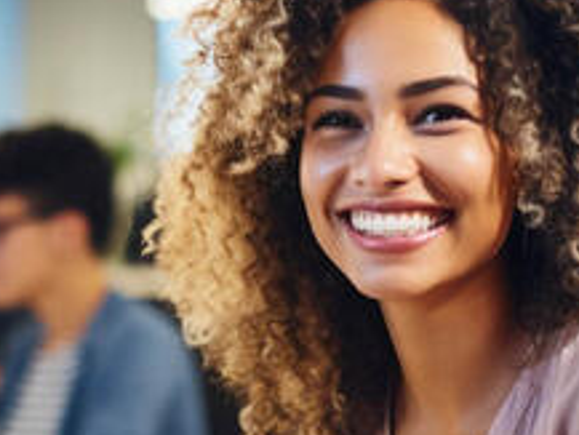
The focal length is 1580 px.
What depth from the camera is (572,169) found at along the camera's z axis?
1.30 meters

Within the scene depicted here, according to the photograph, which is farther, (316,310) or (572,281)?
(316,310)

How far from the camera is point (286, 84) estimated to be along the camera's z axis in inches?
53.3

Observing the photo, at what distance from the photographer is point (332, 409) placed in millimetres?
1438

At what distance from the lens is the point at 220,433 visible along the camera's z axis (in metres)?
2.74

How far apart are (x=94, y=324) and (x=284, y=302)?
3.62 feet

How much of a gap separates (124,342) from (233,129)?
117cm

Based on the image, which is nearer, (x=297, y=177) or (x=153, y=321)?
(x=297, y=177)

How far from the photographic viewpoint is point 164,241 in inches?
63.4

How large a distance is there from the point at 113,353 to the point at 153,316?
140 mm

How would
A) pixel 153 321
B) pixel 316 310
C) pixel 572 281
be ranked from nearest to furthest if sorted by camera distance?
pixel 572 281 → pixel 316 310 → pixel 153 321

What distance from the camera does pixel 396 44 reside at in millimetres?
1300

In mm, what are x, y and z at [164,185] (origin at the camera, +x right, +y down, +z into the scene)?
(-127, -32, 1593)

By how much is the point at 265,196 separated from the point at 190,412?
1.10 metres

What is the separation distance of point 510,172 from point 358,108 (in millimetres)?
135

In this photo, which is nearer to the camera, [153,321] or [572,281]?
[572,281]

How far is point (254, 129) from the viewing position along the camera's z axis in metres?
1.39

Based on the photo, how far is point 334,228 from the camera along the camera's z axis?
132cm

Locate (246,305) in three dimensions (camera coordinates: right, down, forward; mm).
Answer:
(-42, 86, 1537)

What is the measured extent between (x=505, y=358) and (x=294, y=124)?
10.5 inches

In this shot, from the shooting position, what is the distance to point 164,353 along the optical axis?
253cm

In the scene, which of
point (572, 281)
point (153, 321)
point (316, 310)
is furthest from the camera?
point (153, 321)

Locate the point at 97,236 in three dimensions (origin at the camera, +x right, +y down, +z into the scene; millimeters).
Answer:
(-327, 32, 2679)
